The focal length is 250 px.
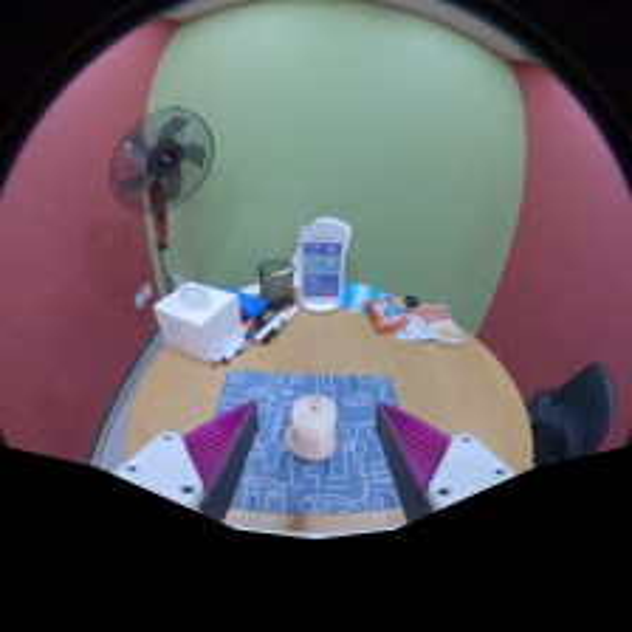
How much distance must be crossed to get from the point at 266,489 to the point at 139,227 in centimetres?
157.2

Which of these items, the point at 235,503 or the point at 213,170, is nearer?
the point at 235,503

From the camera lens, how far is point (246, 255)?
1.377 metres

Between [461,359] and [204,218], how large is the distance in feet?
4.571

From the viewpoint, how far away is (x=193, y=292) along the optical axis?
0.410 metres

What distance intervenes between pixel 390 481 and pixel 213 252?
1.439m

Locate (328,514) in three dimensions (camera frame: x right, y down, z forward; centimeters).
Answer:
(1.6, 25.4, 23.5)

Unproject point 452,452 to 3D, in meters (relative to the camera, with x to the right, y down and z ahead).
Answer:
(0.057, 0.058, 0.079)

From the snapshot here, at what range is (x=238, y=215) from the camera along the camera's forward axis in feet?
4.082

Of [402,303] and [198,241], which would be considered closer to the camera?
[402,303]

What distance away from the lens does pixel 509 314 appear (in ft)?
4.294

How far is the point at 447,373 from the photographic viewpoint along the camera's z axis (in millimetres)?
455

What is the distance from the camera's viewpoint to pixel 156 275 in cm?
145.0

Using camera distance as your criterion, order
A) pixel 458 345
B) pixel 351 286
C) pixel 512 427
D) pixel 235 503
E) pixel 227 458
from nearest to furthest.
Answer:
pixel 227 458 < pixel 235 503 < pixel 512 427 < pixel 458 345 < pixel 351 286

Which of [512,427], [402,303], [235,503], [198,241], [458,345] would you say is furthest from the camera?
[198,241]

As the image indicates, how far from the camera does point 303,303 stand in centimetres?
60.8

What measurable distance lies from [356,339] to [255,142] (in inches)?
44.38

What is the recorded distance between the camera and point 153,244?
1.315 m

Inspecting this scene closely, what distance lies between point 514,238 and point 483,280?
40.6 cm

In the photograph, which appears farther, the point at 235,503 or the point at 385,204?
the point at 385,204

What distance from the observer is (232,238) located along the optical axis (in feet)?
4.320

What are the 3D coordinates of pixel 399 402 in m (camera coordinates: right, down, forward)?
(0.145, 0.152, 0.398)

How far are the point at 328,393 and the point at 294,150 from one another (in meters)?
1.166
